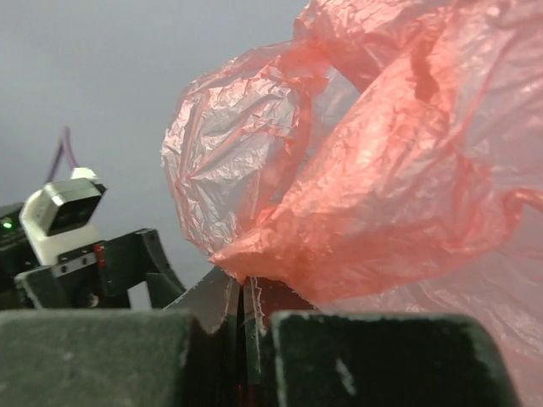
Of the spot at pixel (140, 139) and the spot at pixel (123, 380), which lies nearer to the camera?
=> the spot at pixel (123, 380)
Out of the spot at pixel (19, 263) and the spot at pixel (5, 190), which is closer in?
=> the spot at pixel (19, 263)
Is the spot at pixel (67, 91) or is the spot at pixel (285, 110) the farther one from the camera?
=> the spot at pixel (67, 91)
